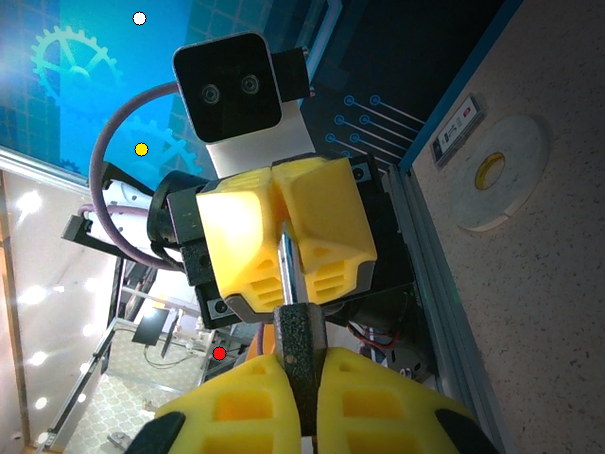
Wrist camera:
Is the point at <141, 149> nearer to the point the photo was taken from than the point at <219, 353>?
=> yes
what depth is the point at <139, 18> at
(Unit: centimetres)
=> 55.9 centimetres
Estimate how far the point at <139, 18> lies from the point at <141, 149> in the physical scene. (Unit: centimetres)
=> 22.8 centimetres
